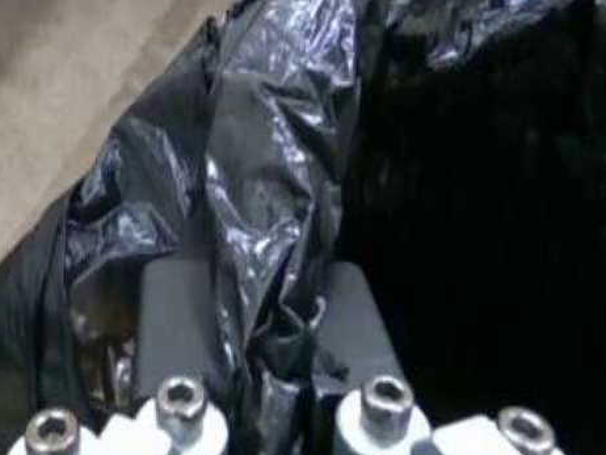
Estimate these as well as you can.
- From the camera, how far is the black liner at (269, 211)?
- I'd estimate 4.6 in.
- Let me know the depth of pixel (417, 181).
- Looks like 7.6 in.
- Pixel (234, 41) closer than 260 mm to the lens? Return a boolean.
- True
